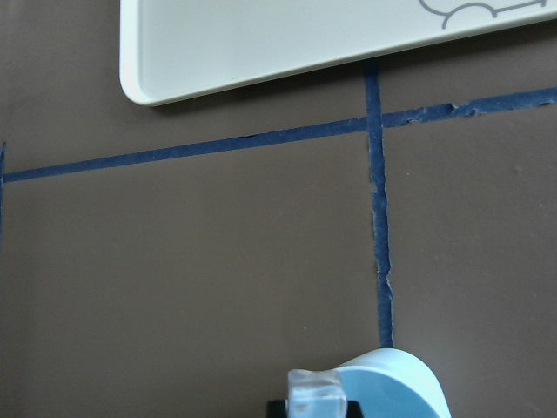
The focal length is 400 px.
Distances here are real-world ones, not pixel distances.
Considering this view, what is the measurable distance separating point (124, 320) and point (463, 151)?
0.294m

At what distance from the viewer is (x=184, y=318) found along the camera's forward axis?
31.9 centimetres

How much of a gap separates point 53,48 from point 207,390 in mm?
368

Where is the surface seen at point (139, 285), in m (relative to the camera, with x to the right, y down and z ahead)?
(-0.118, 0.066, 0.341)

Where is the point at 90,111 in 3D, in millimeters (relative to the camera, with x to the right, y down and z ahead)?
(-179, -92, 383)

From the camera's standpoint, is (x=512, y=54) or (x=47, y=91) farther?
(x=47, y=91)

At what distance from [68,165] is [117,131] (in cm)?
6.8

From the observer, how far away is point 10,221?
0.418 metres

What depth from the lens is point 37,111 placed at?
0.415 m

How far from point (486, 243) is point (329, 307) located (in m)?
0.106

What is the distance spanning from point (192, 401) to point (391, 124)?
25.1 cm

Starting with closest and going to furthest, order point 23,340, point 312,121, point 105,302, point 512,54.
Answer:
point 512,54, point 312,121, point 105,302, point 23,340

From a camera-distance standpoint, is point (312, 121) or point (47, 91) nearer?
point (312, 121)

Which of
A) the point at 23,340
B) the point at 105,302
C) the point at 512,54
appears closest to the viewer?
the point at 512,54

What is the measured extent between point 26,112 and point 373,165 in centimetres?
37.0

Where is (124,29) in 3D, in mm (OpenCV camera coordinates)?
(-138, -159, 359)

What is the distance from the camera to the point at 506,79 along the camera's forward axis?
0.240m

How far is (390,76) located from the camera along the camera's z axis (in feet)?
0.880

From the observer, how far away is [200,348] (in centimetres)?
31.1

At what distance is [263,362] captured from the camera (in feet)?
0.946

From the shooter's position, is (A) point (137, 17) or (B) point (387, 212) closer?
(B) point (387, 212)

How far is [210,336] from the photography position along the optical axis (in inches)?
12.14

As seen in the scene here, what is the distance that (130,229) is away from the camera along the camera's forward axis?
0.350 meters
